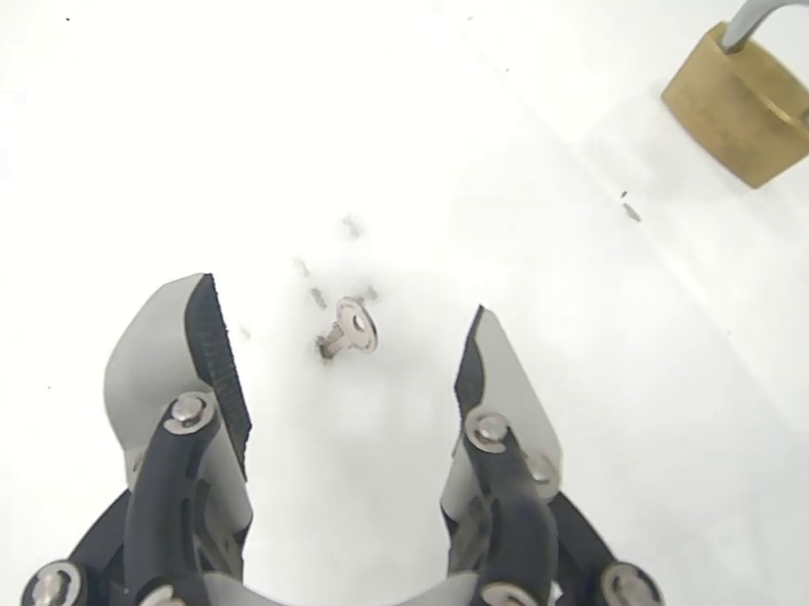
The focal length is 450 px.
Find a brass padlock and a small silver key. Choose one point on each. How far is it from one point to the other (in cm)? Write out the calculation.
Brass padlock: at (764, 101), depth ≈ 12.5 cm
Small silver key: at (350, 327), depth ≈ 16.5 cm
Gap in the image plane ≈ 14.1 cm
Depth gap = 16.5 − 12.5 = 4.0 cm
Distance = √(gap in the image plane² + depth gap²) = √(14.1² + 4.0²) = 14.7 cm
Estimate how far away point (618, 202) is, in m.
0.15
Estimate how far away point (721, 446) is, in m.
0.14
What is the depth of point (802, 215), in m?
0.14
